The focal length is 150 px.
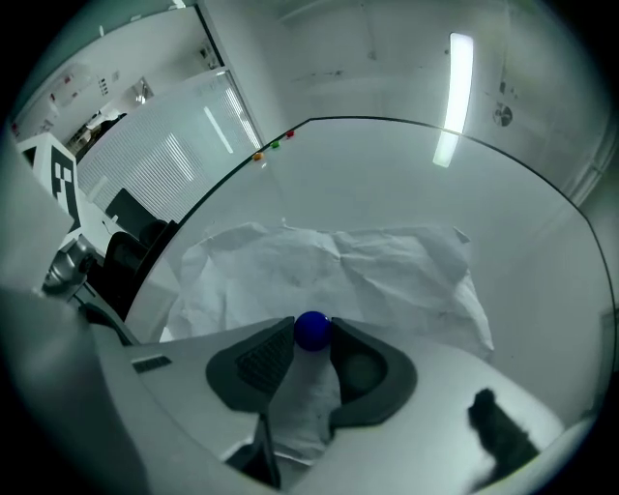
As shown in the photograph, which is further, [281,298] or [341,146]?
[341,146]

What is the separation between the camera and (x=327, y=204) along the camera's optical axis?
17.6 cm

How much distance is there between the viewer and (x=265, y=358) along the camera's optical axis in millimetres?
64

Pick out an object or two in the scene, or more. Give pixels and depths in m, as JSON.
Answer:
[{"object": "blue magnet", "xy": [311, 331], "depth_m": 0.105}, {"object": "paper", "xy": [388, 272], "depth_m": 0.113}]

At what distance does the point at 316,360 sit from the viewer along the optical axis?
9.1cm

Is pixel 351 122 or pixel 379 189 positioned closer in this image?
pixel 379 189

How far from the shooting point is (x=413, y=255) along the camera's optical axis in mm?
113

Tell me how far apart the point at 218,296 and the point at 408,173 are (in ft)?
0.958

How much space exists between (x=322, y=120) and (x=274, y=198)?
0.445 meters

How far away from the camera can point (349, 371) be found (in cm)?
7.0

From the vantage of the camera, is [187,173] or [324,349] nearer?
[324,349]

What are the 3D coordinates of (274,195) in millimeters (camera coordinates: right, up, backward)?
(-58, 78, -214)

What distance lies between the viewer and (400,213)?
5.70 inches

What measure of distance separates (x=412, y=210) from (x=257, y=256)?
0.179 m

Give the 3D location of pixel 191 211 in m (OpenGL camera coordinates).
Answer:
(-0.274, 0.080, -0.270)

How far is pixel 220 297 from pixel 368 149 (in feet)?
1.085

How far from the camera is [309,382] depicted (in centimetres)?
8.3

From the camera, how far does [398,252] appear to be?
0.391 ft
